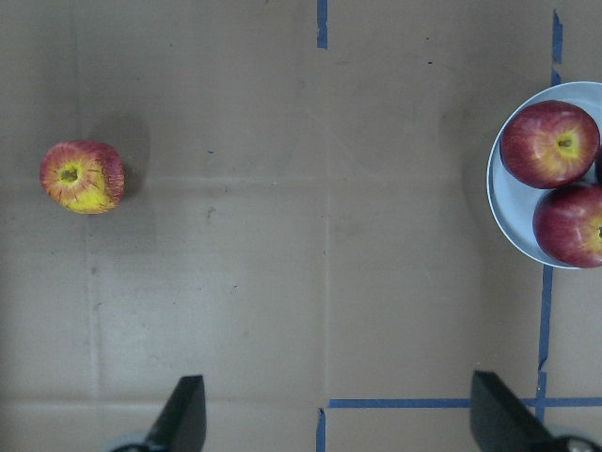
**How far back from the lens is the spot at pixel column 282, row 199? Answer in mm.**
about 453 mm

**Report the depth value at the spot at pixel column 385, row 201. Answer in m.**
about 0.452 m

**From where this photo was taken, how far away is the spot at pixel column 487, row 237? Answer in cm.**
about 45.5 cm

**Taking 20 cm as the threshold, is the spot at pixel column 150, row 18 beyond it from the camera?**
yes

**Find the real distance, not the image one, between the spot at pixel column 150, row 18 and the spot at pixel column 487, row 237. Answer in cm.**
about 41.0 cm

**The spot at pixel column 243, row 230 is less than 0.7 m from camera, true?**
yes

